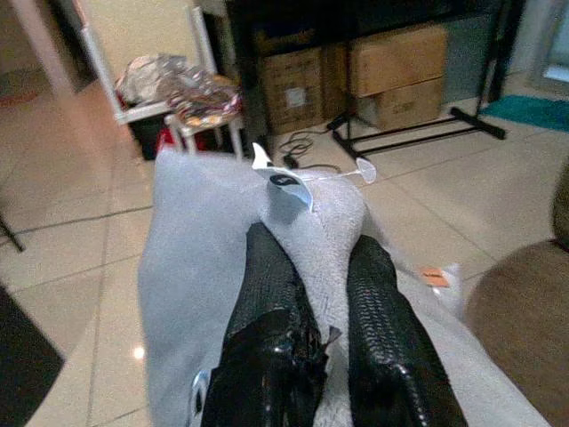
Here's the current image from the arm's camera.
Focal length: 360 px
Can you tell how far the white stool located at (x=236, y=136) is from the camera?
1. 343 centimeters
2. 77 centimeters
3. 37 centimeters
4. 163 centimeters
4
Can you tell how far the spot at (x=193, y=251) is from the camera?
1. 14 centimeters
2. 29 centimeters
1
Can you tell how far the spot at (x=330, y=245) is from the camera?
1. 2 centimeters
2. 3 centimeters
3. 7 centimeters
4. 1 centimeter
3
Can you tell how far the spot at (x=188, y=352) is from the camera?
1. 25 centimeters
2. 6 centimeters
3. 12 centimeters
3
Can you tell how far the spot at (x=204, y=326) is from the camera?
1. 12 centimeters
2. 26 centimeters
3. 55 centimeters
1
